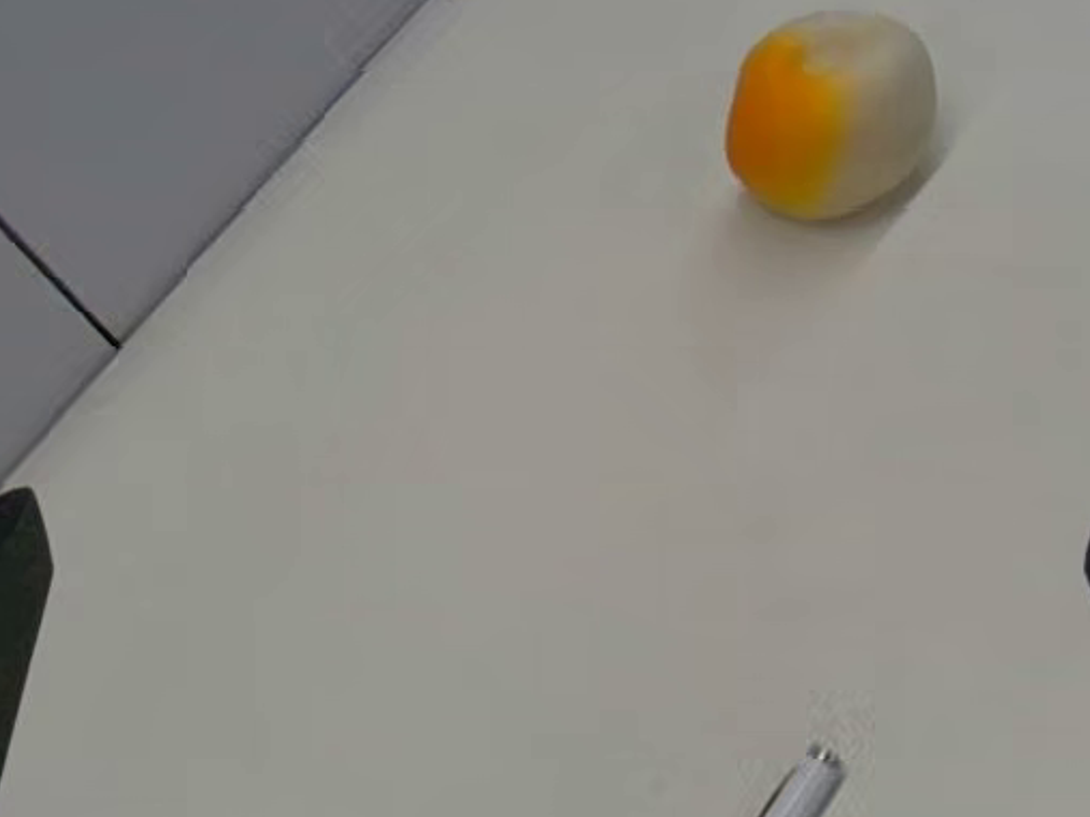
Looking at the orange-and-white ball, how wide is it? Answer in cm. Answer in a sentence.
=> My estimate is 6 centimetres.
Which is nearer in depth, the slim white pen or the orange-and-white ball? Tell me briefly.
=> Should be the slim white pen.
